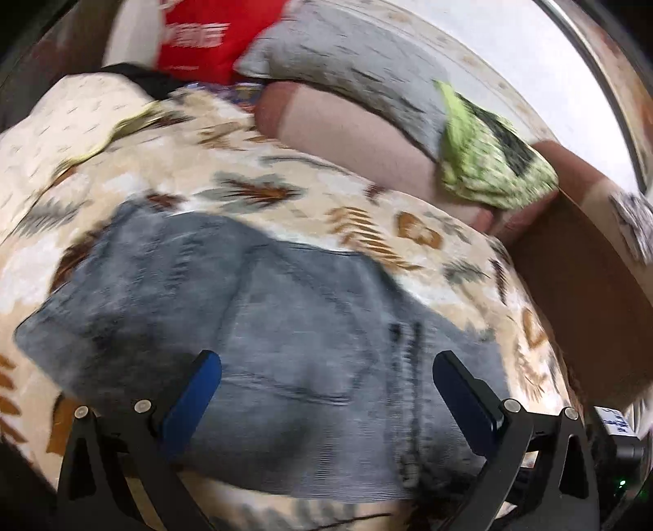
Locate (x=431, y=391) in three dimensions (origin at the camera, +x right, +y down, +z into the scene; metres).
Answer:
(0.107, 0.112, 0.221)

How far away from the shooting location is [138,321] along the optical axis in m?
0.125

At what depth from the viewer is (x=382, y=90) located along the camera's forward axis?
1.538 ft

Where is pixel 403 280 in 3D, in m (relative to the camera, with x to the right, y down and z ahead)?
(0.108, 0.000, 0.334)

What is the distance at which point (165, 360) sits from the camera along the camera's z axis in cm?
12.0

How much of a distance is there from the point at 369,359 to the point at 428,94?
65.4 centimetres

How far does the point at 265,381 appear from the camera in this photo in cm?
14.6

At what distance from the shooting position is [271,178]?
1.232ft

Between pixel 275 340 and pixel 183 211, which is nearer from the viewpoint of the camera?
pixel 275 340

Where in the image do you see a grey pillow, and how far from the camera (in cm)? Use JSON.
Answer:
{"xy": [359, 69], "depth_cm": 43.5}

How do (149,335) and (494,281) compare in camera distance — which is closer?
(149,335)

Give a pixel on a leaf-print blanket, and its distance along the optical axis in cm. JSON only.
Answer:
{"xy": [285, 196], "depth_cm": 35.1}

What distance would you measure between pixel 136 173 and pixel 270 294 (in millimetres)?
216

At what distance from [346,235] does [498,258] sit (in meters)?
0.545

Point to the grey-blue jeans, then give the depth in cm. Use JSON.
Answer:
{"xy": [285, 326], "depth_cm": 17.7}

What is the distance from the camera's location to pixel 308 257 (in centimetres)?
24.6

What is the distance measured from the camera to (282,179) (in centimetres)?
38.5

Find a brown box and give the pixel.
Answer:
(591,306)

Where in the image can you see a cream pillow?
[61,122]

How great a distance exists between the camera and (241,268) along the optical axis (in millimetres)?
185

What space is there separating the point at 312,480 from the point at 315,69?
70.9 centimetres

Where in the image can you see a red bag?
(203, 36)

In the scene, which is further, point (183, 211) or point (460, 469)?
point (183, 211)
